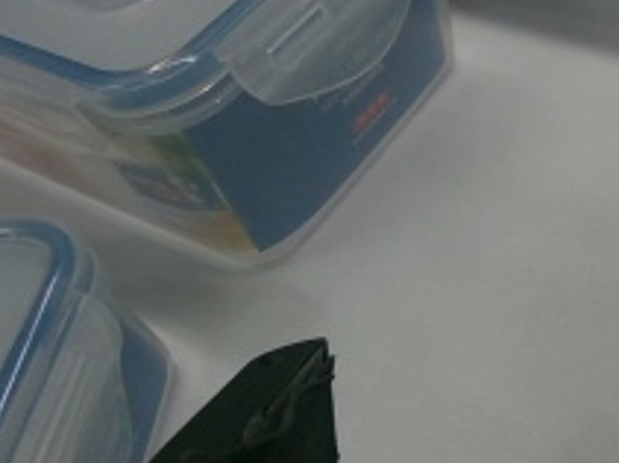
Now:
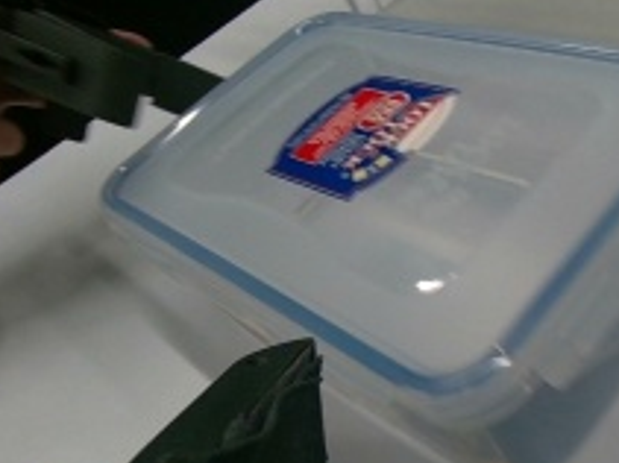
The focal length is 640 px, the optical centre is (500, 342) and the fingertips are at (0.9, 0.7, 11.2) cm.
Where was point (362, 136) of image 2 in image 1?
out of view
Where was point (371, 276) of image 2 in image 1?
[64, 3]
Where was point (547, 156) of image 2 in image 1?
out of view
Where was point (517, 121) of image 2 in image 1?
out of view
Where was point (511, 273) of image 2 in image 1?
out of view
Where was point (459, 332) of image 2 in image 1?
[147, 40]
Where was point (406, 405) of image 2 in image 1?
[92, 108]
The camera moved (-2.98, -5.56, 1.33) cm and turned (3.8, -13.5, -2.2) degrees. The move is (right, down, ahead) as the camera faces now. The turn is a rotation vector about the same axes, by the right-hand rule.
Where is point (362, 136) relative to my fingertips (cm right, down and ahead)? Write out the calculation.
Same point in image 1: out of view, so can't triangulate
Depth ≈ 19.5 cm
Right of the camera = (x - centre x) * depth / focal length = (362 - 500) * 19.5 / 640 = -4.2 cm
Down from the camera = (y - centre y) * depth / focal length = (136 - 342) * 19.5 / 640 = -6.3 cm
Offset = (right, down, depth) - fingertips = (-4.2, -6.3, 19.5) - (0.9, 0.7, 11.2) = (-5.1, -7.0, 8.3) cm
Is that point where the fingertips would close? no
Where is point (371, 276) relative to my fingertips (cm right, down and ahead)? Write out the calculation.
Same point in image 1: (64, 3)
Lens distortion: small
With the camera's turn undone = (64, 3) rotated by (-3.8, 13.5, 2.2) degrees = (277, 78)
Parallax in y = 78 - 276 = -198 px
Pixels from centre = 78 - 342 = -264 px
Depth = (focal length * move down - pixels from centre * move ahead) / parallax = (640 * (-5.56) - (-264) * 1.33) / (-198) = (-3558.4 - (-351.12)) / (-198) = -3207.28 / (-198) = 16.2 cm
Right of the camera = (x - centre x) * depth / focal length = (371 - 500) * 16.2 / 640 = -3.3 cm
Down from the camera = (y - centre y) * depth / focal length = (276 - 342) * 16.2 / 640 = -1.7 cm
Offset = (right, down, depth) - fingertips = (-3.3, -1.7, 16.2) - (0.9, 0.7, 11.2) = (-4.2, -2.4, 5.0) cm
Is that point where the fingertips would close? no
